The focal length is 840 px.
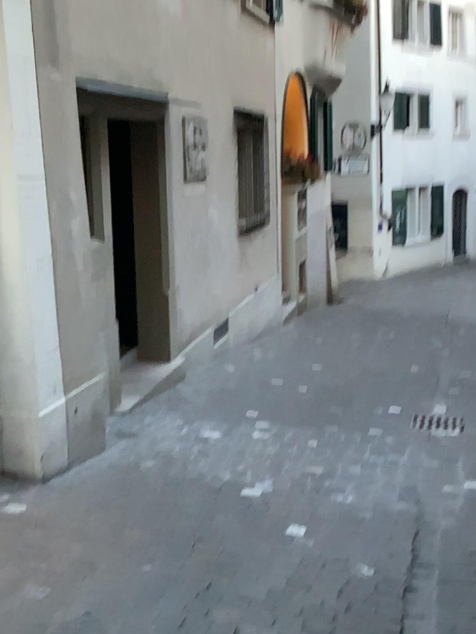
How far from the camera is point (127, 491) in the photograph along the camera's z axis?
4.06 metres

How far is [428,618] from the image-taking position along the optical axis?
288 cm

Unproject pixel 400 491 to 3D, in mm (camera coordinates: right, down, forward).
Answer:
(806, 863, 4219)

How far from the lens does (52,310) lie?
4.20 m

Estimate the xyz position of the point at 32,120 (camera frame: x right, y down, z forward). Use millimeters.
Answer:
(-988, -946, 3995)

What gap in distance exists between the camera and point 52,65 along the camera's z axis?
13.8 feet

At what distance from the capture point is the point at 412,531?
12.1 feet

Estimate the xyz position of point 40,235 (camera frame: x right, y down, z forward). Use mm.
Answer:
(-964, -402, 4101)

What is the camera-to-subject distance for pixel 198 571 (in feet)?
10.5

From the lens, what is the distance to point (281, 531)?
364 cm

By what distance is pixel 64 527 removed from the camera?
3571mm

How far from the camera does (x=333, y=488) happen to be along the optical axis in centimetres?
426
